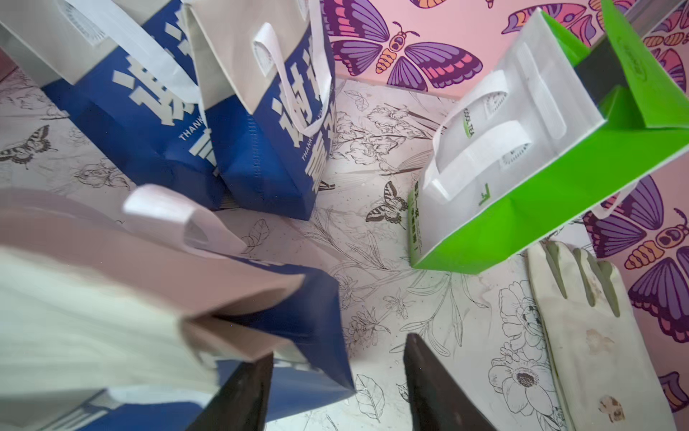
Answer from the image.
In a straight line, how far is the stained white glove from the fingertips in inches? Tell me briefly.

The stained white glove sits 17.4 inches from the gripper's fingertips.

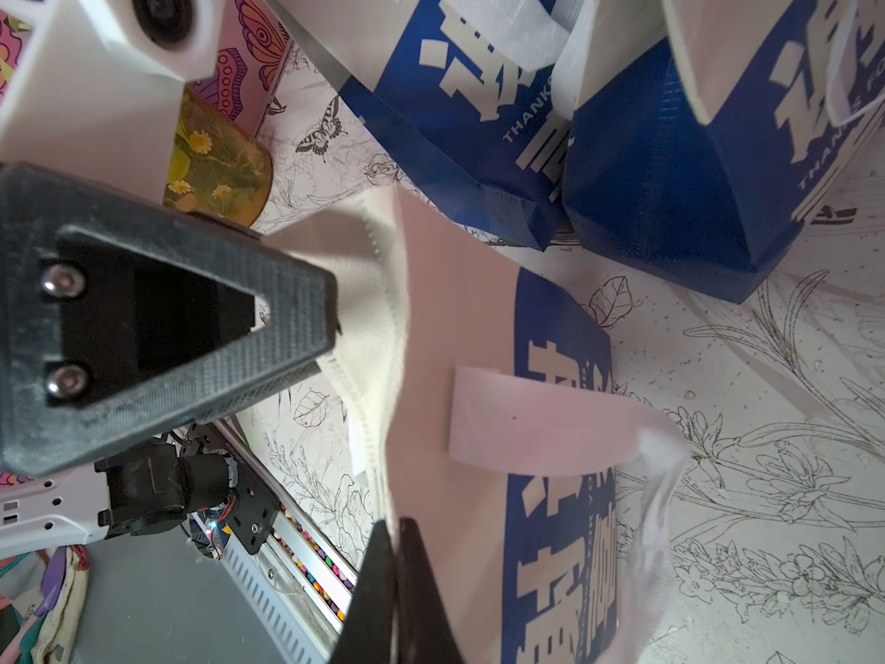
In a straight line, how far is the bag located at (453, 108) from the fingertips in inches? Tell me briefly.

The bag located at (453, 108) sits 8.3 inches from the gripper's fingertips.

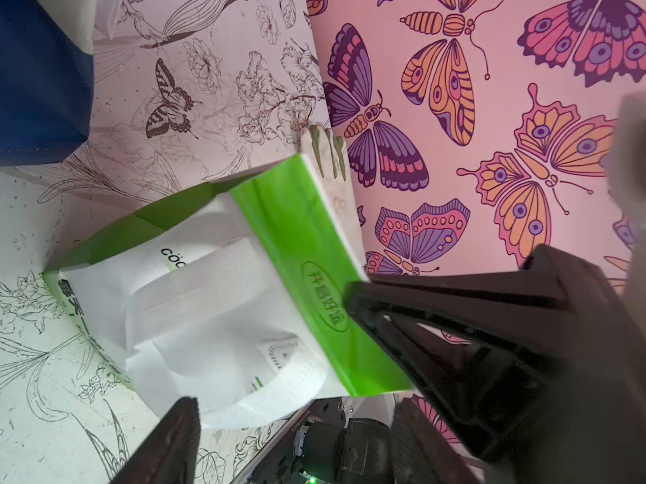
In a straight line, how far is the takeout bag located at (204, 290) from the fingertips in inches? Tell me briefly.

The takeout bag located at (204, 290) sits 3.2 inches from the gripper's fingertips.

